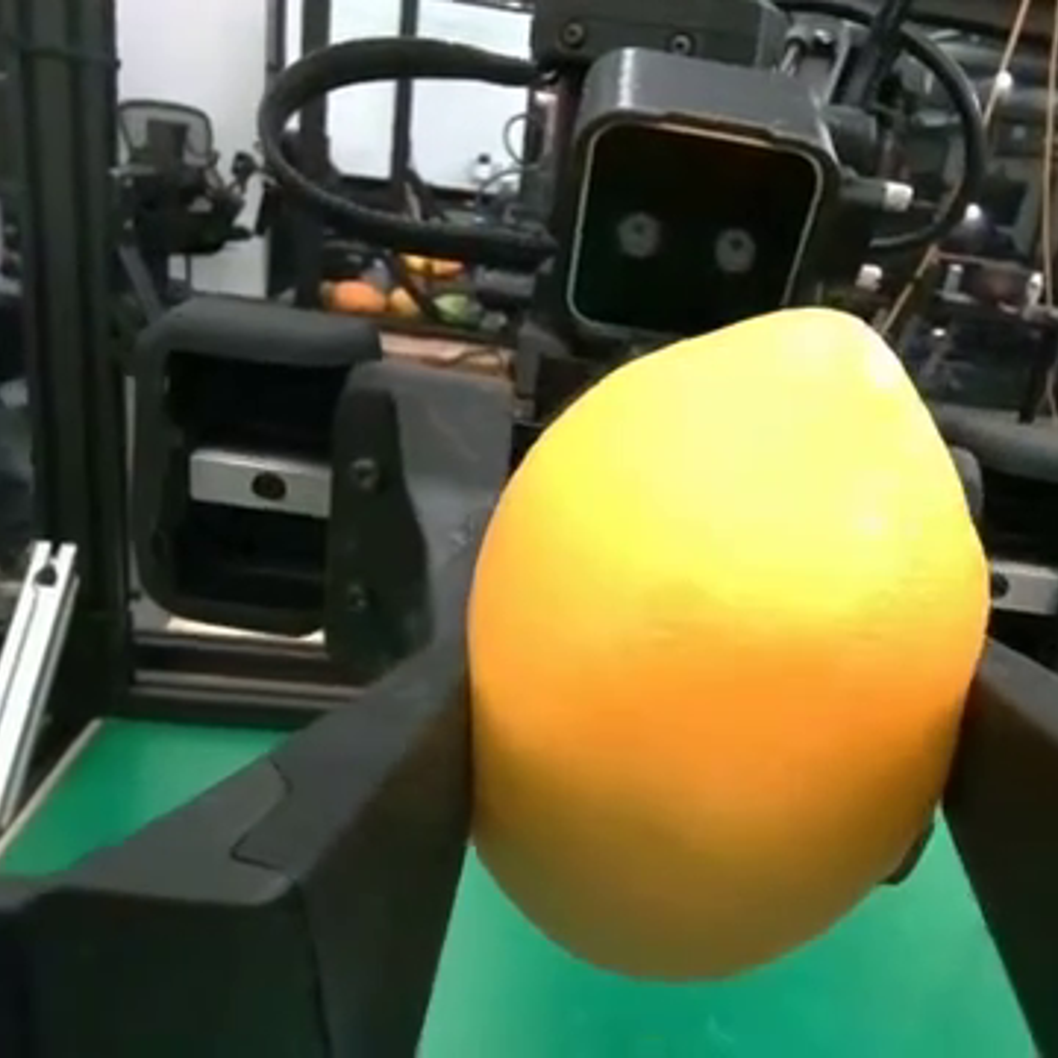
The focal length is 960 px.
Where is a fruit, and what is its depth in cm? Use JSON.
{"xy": [724, 636], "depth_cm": 8.5}
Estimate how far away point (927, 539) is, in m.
0.09
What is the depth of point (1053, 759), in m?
0.08
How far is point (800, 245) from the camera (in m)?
0.19
